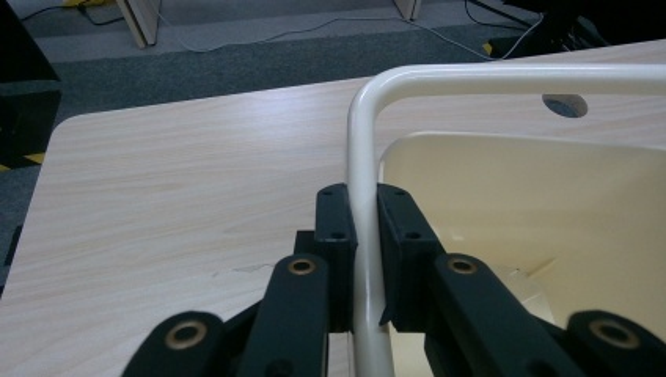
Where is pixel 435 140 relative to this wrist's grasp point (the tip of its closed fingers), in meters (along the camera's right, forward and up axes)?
(0.040, 0.050, 0.030)

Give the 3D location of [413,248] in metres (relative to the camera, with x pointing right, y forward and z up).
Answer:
(0.018, 0.075, -0.013)

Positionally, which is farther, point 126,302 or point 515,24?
point 515,24

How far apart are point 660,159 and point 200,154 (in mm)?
332

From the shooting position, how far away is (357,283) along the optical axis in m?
0.087

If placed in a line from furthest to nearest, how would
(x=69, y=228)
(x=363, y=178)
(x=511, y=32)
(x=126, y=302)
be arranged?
(x=511, y=32) > (x=69, y=228) > (x=126, y=302) > (x=363, y=178)

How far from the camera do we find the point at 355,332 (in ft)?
0.267

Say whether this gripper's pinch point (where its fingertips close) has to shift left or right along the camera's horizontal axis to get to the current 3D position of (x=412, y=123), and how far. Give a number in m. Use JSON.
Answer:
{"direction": "right", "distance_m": 0.076}

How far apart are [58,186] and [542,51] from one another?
1.645m

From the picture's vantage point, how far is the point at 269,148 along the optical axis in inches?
13.27

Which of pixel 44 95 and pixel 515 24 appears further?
pixel 515 24

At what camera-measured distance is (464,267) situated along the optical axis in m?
0.071

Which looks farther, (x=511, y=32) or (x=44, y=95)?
(x=511, y=32)

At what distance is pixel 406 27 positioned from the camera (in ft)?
5.118

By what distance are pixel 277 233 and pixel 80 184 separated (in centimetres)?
18.9

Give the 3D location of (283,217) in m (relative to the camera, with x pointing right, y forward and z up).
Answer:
(-0.041, 0.295, -0.025)

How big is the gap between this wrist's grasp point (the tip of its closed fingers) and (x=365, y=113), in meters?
0.039

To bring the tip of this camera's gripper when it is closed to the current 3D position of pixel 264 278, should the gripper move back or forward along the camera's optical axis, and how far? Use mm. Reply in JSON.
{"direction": "forward", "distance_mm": 152}

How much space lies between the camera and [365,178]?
106mm

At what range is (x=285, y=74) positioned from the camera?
1.362 metres

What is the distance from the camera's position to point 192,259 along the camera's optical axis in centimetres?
27.1

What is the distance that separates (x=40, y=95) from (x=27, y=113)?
0.098 m

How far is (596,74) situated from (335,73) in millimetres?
1305

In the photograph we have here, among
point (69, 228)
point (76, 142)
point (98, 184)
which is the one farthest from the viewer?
point (76, 142)

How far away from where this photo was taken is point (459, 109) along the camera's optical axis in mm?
374

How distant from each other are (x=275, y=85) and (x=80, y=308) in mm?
1180

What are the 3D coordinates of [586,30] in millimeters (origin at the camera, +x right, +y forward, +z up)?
(1010, 1331, 624)
